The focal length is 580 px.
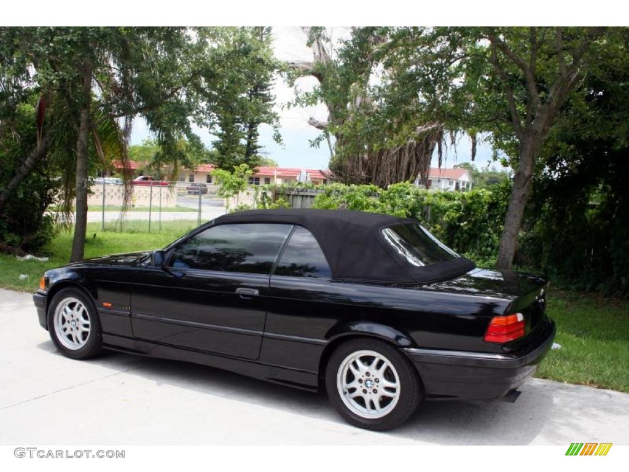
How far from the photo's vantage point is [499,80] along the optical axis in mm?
8062

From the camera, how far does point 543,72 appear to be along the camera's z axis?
7.96 meters

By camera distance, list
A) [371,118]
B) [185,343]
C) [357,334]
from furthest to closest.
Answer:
[371,118], [185,343], [357,334]

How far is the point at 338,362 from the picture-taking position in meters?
4.08

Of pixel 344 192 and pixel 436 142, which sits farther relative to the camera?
pixel 436 142

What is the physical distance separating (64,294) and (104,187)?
42.2 feet

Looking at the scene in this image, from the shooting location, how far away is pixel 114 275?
5121 mm

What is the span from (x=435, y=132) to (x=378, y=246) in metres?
8.30

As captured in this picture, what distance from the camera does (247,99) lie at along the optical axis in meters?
10.2

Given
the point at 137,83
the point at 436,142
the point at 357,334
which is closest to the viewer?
the point at 357,334

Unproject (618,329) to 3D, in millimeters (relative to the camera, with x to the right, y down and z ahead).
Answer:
(3878, 1188, 7371)

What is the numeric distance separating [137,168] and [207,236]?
405 inches

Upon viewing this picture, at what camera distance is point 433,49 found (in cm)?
708

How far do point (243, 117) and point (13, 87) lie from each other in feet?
12.5

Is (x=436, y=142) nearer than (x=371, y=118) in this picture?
No

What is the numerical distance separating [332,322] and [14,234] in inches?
437

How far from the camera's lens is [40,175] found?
12812mm

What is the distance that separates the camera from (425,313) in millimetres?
3818

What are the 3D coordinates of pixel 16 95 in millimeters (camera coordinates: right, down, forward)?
(-5084, -2393, 9844)

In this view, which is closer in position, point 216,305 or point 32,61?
point 216,305

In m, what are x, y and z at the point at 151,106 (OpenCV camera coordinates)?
(-2.73, -2.18, 9.68)

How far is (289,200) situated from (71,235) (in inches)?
308

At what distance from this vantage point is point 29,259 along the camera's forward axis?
12008 millimetres
